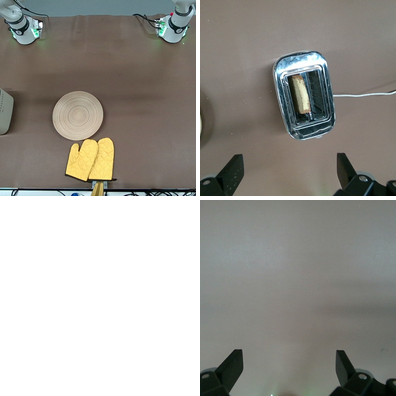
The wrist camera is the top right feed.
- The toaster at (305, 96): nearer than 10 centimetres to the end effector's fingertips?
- nope
